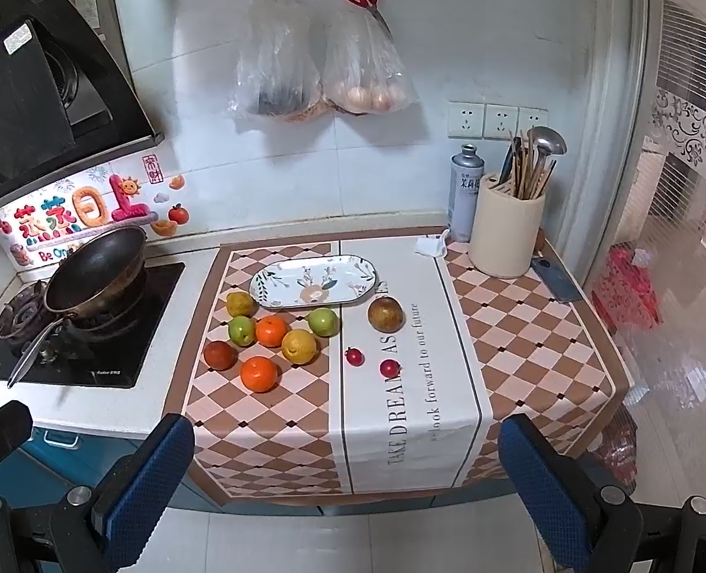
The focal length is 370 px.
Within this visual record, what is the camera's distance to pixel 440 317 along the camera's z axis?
729 millimetres

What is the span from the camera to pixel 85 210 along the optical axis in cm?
86.5

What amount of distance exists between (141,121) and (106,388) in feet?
1.92

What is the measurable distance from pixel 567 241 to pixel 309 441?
80.8cm

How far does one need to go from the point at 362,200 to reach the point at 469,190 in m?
0.28

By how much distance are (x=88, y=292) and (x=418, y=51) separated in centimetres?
98.7

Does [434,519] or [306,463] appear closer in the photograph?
[306,463]

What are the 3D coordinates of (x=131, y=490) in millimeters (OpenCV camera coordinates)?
(-55, 49, 68)

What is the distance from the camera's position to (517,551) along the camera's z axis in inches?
36.56

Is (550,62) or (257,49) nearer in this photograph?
(257,49)

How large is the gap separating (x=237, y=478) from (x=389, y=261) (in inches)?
23.67

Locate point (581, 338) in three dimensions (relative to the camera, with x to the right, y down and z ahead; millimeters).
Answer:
(477, 101, 652)

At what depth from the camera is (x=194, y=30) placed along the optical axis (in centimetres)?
60.2

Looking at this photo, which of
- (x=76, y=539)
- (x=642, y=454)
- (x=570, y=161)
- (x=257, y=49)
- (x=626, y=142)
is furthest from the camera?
(x=642, y=454)

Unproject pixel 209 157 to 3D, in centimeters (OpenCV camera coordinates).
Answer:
(-35.2, -32.5, 82.1)

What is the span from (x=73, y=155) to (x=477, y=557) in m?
1.70

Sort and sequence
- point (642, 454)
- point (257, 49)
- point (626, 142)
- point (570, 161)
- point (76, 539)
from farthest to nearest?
point (642, 454)
point (570, 161)
point (626, 142)
point (257, 49)
point (76, 539)

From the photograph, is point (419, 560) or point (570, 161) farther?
point (419, 560)

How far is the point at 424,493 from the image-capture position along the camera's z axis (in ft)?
2.42

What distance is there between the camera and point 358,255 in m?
0.90

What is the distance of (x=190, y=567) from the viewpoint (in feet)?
3.04

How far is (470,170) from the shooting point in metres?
0.79

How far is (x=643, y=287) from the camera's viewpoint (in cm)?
122.1
